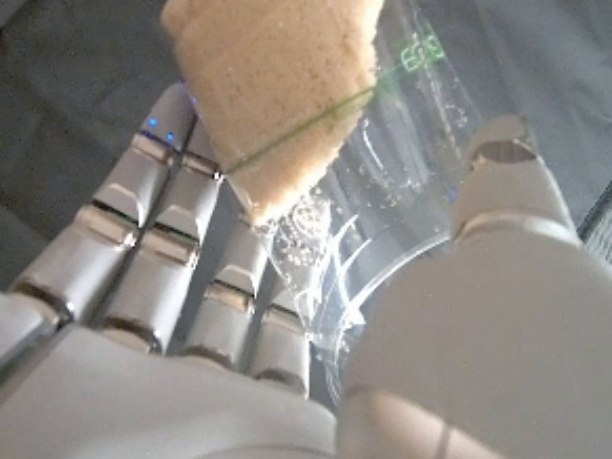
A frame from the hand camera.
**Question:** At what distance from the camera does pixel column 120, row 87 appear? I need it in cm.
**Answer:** Somewhere near 45.4 cm.

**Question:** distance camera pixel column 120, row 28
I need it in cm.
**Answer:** It's roughly 44.8 cm from the lens.

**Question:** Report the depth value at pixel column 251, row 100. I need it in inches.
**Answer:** Looks like 4.1 in.

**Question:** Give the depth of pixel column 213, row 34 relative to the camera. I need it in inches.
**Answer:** Around 4.1 in.

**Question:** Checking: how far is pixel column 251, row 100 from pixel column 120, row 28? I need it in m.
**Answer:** About 0.414 m apart.

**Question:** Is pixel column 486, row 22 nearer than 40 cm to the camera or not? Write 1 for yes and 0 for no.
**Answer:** 0

